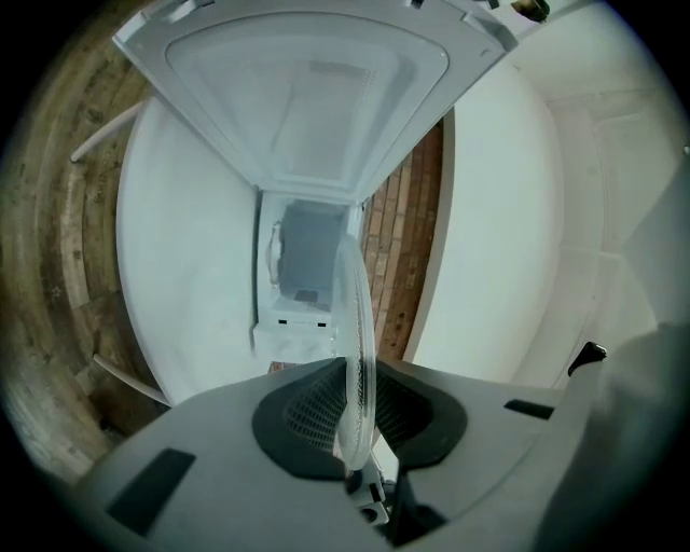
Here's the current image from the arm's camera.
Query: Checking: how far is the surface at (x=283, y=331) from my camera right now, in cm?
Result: 37.1 centimetres
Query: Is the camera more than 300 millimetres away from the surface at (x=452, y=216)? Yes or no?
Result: Yes
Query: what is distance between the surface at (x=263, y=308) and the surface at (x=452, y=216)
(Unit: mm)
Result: 781 millimetres
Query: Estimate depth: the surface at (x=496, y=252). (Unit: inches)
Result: 27.6 inches
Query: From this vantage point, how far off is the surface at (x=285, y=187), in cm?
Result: 31.8 centimetres
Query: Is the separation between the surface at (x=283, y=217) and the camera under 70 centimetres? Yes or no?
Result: Yes
